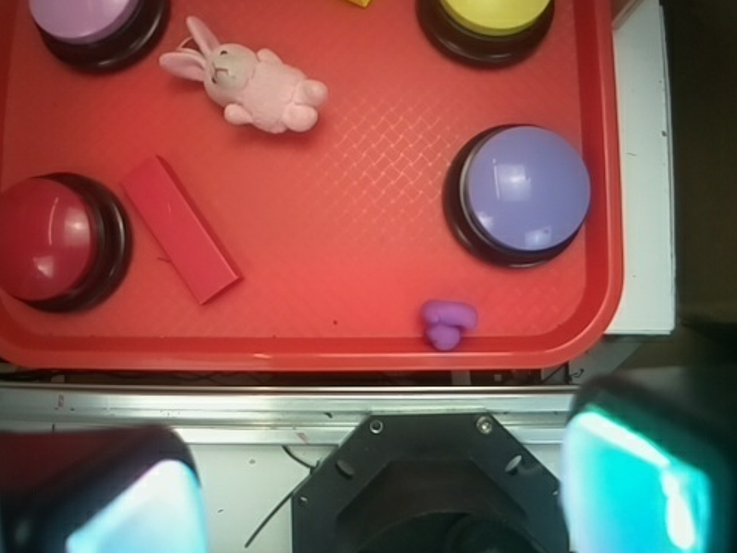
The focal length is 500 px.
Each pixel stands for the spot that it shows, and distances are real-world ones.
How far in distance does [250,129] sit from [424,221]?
0.12 meters

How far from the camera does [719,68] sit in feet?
1.00

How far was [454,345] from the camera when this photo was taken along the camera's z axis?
0.29 meters

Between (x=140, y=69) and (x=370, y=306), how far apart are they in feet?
0.68

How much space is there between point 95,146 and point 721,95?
408mm

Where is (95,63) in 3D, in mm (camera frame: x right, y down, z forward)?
(-169, -131, 298)

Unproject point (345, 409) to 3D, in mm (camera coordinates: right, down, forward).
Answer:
(-15, 83, 309)

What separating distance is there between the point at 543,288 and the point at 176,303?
0.23 metres

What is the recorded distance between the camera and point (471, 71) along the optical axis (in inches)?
12.18

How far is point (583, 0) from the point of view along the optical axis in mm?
305

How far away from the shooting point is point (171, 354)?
0.965 feet

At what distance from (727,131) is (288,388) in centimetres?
33.3

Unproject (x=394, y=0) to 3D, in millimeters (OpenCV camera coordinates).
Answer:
(16, -177, 312)

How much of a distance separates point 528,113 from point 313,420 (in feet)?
0.78

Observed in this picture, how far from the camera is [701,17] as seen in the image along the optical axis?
31.4 centimetres

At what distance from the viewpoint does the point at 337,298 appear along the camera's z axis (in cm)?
30.2

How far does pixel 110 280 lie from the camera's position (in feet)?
0.97

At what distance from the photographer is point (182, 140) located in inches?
12.07
